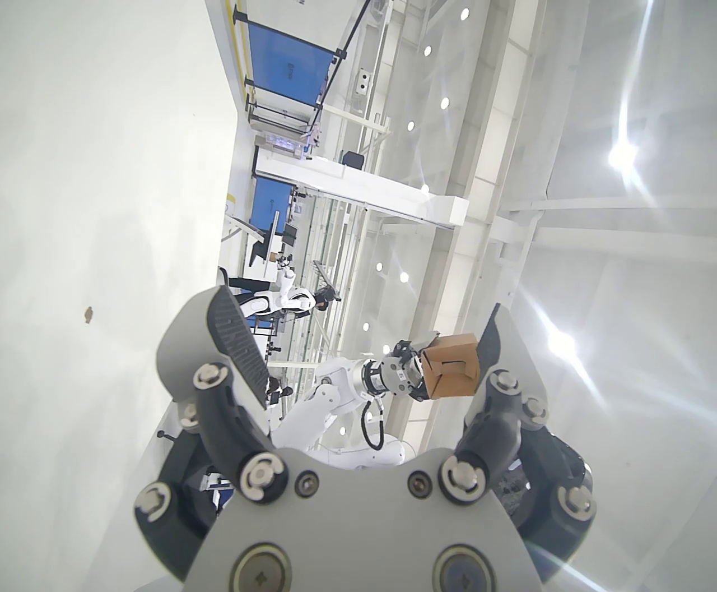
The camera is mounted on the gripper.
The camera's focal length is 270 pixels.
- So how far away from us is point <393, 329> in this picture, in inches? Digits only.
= 248
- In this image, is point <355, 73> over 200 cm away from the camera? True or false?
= True.
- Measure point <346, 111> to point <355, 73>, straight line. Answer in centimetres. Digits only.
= 77
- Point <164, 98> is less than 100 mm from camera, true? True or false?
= False.
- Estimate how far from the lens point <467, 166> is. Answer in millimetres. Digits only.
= 4867
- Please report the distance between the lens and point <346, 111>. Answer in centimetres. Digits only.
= 545
